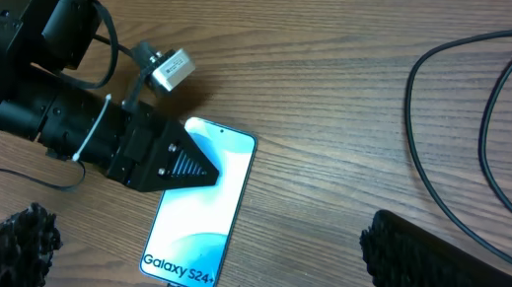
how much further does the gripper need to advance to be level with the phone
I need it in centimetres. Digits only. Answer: 17.6
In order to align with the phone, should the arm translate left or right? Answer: left
